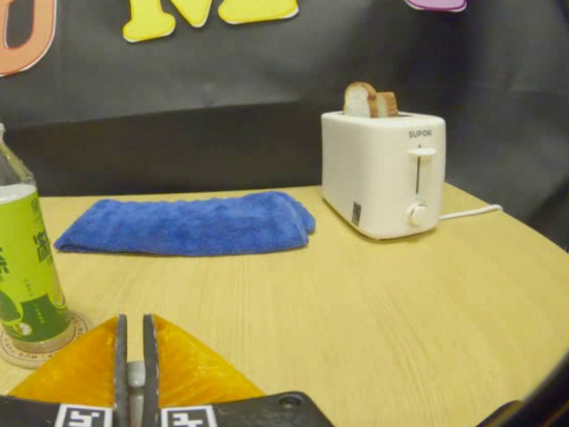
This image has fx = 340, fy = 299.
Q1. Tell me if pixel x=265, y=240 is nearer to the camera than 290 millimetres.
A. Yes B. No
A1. B.

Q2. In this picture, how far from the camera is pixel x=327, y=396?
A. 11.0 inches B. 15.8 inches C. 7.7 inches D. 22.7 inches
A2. C.

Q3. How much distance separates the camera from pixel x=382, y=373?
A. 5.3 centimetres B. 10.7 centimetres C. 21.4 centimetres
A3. C.

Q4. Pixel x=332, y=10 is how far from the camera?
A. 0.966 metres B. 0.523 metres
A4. B.

